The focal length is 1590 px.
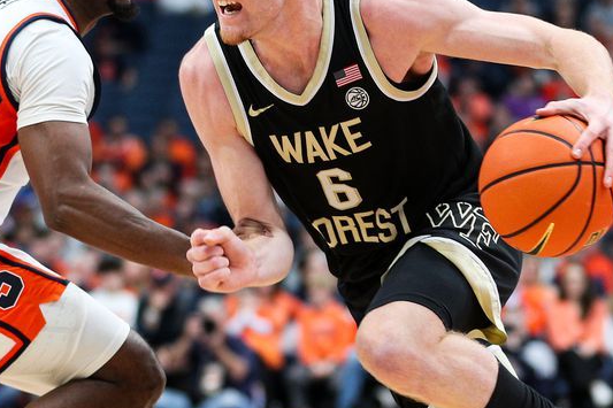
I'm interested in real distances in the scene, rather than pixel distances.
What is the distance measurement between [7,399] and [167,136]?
4.05m

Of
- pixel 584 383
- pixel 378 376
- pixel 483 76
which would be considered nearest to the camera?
pixel 378 376

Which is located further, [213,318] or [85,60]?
[213,318]

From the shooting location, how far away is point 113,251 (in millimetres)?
3570

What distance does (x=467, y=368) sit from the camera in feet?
11.9

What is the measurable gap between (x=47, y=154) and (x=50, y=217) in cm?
15

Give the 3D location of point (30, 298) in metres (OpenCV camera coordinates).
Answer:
(-0.64, 0.22, 3.66)

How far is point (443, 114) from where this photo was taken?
164 inches

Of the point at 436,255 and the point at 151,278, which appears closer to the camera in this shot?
the point at 436,255

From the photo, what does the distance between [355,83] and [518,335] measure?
8159 mm

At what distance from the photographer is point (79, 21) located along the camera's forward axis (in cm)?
404

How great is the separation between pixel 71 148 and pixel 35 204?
437 inches

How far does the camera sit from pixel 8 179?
387cm

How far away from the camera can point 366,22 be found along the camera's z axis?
4.04m

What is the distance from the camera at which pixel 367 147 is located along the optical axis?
4.05 metres

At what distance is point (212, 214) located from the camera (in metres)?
14.3

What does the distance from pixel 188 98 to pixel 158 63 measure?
14017 millimetres

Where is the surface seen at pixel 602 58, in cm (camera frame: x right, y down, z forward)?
(70, -34, 379)

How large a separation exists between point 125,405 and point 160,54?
14.7 meters

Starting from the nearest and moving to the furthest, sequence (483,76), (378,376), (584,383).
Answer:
(378,376) → (584,383) → (483,76)

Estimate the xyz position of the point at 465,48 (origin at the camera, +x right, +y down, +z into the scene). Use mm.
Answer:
(385, -376, 3893)

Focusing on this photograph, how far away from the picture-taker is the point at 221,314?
12.8 metres

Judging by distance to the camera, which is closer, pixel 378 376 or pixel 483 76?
pixel 378 376
